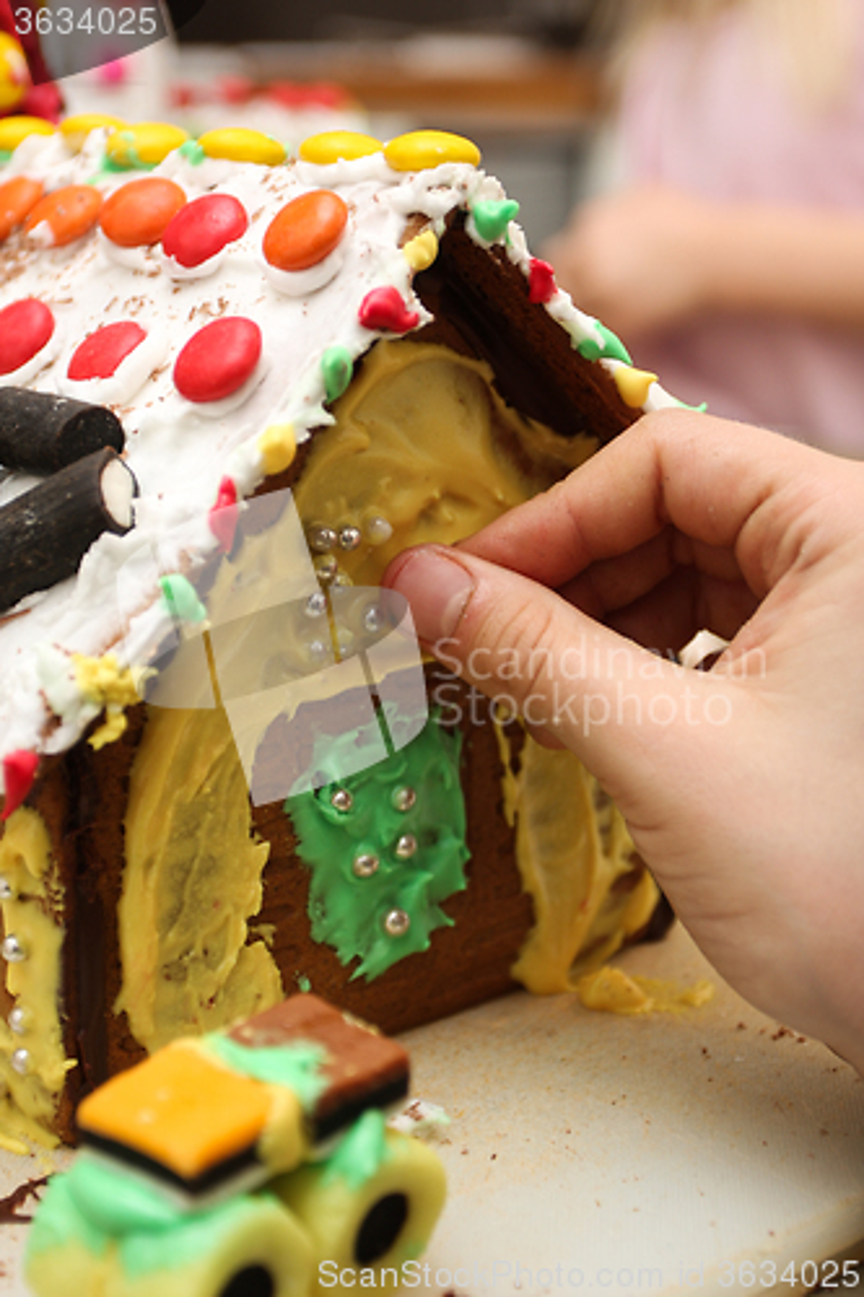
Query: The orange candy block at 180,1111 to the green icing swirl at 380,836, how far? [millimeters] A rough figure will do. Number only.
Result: 100
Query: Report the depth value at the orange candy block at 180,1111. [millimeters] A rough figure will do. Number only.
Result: 240
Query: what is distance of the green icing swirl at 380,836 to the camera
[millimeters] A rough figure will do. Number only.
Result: 333
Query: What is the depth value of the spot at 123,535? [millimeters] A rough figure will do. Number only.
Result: 290
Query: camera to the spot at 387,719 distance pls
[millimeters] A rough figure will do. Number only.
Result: 330
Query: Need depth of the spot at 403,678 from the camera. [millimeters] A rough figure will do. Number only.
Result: 330
